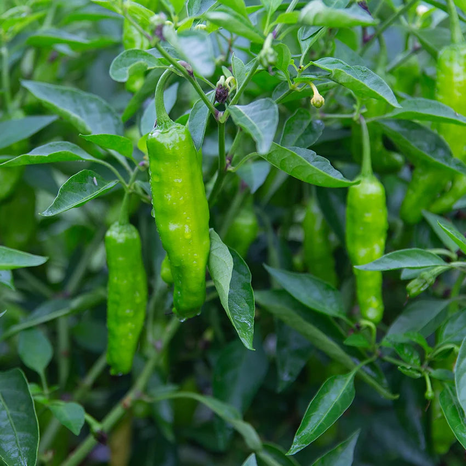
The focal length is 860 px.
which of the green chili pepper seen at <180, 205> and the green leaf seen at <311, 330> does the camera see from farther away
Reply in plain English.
The green leaf is farther.
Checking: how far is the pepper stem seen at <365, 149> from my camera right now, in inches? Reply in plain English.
Close to 18.8 inches.
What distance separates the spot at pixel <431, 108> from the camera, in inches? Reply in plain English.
About 17.9 inches from the camera.
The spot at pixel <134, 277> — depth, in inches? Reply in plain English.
The camera is 18.4 inches from the spot at pixel <134, 277>.
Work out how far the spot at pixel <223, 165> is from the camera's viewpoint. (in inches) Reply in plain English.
Estimated at 17.4 inches.
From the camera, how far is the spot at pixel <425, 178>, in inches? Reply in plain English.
It's about 19.6 inches away.
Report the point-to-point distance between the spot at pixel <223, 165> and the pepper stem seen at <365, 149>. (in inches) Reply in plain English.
Roughly 3.5 inches.
